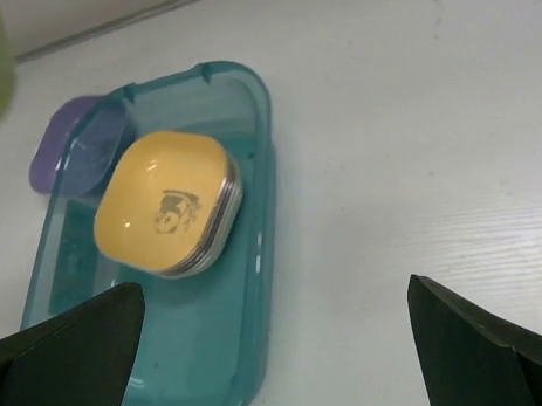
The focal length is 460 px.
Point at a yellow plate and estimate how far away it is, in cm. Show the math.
Pixel: (157, 205)
Opposite edges: (139, 267), (180, 132)
Apparent span = √((180 - 139)² + (267 - 132)²) = 141 px
Physical span ≈ 14.3 cm
Depth = focal length · physical span / apparent span = 460 · 14.3 / 141 = 46.7 cm
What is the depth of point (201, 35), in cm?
60.9
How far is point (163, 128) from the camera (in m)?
0.538
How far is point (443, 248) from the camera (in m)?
0.390
